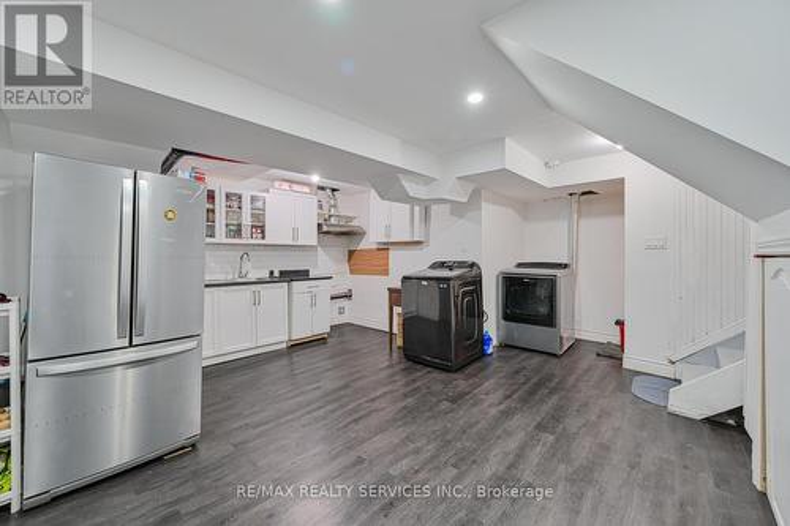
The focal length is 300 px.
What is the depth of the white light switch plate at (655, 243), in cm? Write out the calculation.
Opposite edges: (644, 244), (667, 243)
Physical span ~ 24.6 cm
Apparent span = sqrt((667 - 644)**2 + (244 - 243)**2) = 23 px
Distance from the camera = focal length * physical span / apparent span = 300 * 24.6 / 23 = 320.9 cm
